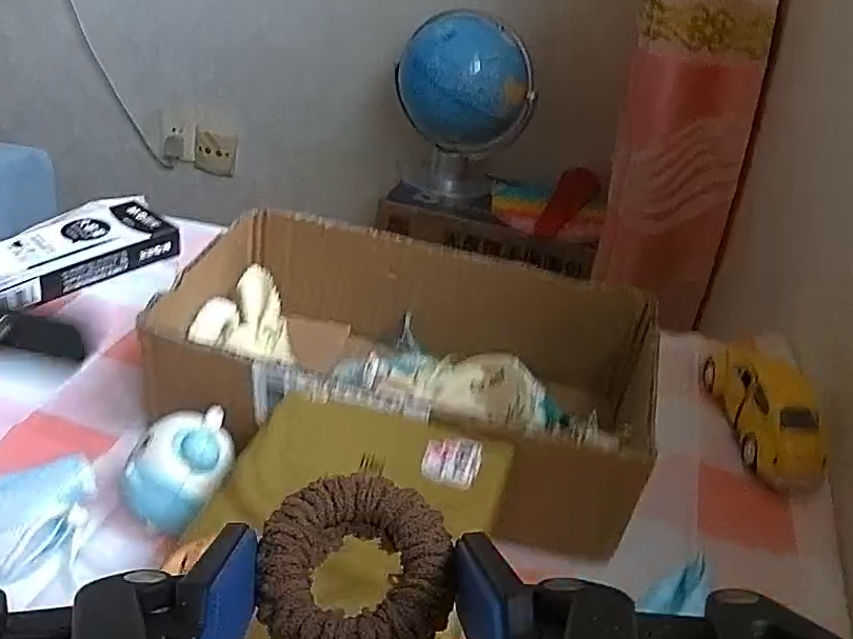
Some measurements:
With the camera looking straight north, which compass direction, west or east, leads from the blue globe toward the brown fuzzy hair scrunchie?

west

If the brown fuzzy hair scrunchie and the blue globe were both pushed rightward across the camera's view, which of the blue globe or the brown fuzzy hair scrunchie would be in the lead?

the blue globe

In a depth visualization where nearer surfaces are drawn brighter, which would appear brighter, the blue globe or the brown fuzzy hair scrunchie?

the brown fuzzy hair scrunchie

